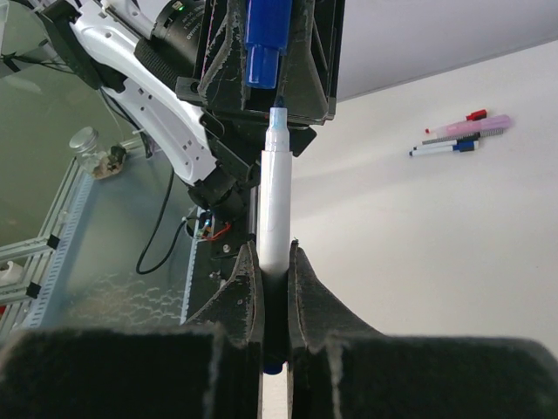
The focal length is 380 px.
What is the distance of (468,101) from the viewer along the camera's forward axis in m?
0.693

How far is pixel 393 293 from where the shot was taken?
54.0cm

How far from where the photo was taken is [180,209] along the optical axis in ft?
2.619

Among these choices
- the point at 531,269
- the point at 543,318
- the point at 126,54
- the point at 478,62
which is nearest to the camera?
the point at 126,54

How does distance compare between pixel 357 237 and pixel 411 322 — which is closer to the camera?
pixel 411 322

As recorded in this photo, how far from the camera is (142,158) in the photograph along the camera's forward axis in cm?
96.0

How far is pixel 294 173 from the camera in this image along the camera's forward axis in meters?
0.746

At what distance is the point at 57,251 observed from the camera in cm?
86.3

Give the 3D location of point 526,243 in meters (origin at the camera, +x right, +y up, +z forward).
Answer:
(0.342, -0.046, 0.513)

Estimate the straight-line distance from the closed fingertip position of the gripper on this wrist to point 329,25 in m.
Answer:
0.107

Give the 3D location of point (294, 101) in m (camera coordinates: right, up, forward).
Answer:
(0.006, 0.042, 0.148)

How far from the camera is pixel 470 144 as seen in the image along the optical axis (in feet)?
2.047

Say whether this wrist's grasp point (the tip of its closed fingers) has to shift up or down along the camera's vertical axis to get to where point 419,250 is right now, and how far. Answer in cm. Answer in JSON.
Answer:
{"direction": "down", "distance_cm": 4.4}

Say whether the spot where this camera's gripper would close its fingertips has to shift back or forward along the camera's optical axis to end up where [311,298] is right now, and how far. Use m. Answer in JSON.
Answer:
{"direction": "back", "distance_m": 0.057}

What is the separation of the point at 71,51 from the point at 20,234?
1928 millimetres

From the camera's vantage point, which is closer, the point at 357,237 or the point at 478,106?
the point at 357,237

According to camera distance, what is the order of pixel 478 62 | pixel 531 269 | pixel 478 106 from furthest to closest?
pixel 478 62, pixel 478 106, pixel 531 269

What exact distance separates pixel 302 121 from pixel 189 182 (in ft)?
1.492

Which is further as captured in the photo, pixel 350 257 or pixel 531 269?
pixel 350 257

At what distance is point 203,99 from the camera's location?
16.2 cm

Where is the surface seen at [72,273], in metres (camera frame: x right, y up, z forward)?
(-0.441, -0.137, 0.804)

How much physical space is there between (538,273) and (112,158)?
916mm

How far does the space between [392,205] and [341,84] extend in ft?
1.212

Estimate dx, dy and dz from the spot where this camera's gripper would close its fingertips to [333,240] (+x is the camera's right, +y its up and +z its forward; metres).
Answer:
(0.091, -0.035, 0.478)

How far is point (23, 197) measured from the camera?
5.914 ft

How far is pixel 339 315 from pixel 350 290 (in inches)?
19.86
